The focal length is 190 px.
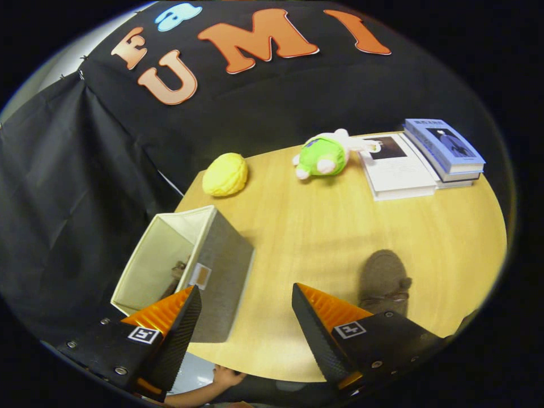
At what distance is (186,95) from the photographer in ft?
2.099

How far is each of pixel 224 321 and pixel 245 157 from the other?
0.802 m

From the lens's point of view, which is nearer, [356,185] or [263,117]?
[356,185]

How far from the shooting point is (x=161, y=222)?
35.4 centimetres

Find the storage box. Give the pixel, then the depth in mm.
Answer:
(194, 266), 222 mm

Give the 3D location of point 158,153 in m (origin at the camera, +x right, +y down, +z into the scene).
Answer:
(-0.664, -0.357, 0.925)

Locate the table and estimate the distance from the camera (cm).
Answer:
(330, 226), 39.2 cm

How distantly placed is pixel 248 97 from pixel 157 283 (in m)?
0.783

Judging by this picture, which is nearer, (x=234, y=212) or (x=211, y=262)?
(x=211, y=262)

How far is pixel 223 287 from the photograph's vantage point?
27.8 centimetres

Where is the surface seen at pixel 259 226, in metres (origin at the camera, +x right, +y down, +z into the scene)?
(-0.030, 0.065, 0.469)

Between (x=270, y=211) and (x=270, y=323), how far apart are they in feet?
1.040

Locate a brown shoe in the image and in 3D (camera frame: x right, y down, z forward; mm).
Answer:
(383,277), at (176, 123, 227)

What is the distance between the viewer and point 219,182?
564 mm

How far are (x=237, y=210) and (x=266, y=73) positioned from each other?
23.34 inches

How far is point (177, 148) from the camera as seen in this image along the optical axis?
89.3 cm

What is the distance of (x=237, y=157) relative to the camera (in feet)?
1.997

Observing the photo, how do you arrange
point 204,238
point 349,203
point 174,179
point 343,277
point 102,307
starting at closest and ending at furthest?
point 204,238 → point 343,277 → point 349,203 → point 102,307 → point 174,179

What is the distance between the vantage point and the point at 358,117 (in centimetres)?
60.8

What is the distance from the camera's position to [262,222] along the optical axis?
0.475 meters
